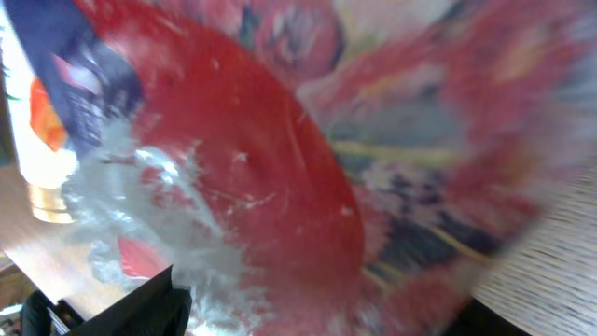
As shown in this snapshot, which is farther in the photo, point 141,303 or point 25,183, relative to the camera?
point 25,183

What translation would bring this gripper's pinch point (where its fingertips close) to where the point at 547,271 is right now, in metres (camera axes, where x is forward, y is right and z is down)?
(-0.004, 0.076, -0.003)

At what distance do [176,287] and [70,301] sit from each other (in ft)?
1.812

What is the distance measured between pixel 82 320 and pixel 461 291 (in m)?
0.586

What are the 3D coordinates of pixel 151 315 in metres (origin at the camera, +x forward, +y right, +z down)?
(0.070, -0.034, 0.035)

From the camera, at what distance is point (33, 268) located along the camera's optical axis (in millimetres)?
565

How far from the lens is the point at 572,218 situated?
0.272 ft

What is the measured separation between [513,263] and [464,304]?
0.043 metres

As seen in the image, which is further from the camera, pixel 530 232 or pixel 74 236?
pixel 74 236

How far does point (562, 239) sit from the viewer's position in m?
0.086

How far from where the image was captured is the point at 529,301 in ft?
0.316

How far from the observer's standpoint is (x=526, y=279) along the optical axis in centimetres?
9.5

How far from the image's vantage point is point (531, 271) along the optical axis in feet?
0.306

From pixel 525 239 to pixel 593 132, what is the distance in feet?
0.115

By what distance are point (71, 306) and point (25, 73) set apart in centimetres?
49.1

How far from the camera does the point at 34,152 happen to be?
0.182 meters

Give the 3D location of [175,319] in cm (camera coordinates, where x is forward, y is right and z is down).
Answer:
(8.3, -3.3, 4.2)

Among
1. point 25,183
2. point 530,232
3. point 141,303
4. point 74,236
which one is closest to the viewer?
point 141,303

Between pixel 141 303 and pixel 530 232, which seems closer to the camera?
pixel 141 303

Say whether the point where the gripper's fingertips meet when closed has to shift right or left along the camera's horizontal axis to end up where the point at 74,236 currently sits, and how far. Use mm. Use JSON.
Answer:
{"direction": "left", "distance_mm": 260}

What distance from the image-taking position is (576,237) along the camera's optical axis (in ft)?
0.275

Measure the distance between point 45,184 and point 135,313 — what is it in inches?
7.18

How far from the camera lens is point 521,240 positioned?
0.301 ft

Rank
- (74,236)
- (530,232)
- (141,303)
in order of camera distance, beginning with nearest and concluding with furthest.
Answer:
(141,303) → (530,232) → (74,236)

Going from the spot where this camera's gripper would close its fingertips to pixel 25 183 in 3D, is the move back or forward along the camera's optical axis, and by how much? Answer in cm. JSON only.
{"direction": "forward", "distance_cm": 30.3}

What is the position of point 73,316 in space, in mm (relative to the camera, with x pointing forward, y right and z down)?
(491, -365, 246)

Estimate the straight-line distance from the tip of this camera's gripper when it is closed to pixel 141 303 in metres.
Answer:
0.044
